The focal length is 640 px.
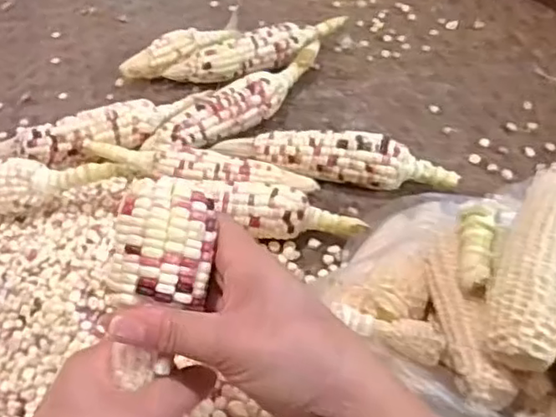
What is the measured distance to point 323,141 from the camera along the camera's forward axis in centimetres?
62.6

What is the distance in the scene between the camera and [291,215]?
564 mm

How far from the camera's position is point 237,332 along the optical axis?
0.299 meters

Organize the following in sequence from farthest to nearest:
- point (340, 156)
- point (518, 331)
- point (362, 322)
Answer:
1. point (340, 156)
2. point (362, 322)
3. point (518, 331)

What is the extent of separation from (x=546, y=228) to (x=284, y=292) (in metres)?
0.180

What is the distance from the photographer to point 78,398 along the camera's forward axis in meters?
0.296

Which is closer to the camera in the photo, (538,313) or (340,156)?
(538,313)

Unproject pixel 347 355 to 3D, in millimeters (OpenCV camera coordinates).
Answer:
(28, 63, 290)

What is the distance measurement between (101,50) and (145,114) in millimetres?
214

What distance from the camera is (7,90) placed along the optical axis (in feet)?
2.412

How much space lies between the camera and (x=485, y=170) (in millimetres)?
680

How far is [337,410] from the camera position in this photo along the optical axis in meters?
0.289

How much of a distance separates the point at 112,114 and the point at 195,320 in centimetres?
38.1

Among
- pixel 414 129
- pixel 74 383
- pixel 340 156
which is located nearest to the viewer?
pixel 74 383

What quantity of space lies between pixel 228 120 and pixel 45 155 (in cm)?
19.0

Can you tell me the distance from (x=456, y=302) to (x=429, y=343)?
0.030 metres

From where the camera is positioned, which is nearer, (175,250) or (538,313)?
(175,250)

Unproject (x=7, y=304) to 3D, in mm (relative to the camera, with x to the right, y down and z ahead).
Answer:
(-223, 79, 497)

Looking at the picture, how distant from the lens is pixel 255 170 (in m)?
0.613

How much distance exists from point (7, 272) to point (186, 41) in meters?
0.362

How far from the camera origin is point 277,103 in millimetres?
693

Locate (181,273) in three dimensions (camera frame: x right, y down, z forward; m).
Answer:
(-0.049, 0.032, 0.316)

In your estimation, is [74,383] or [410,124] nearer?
[74,383]
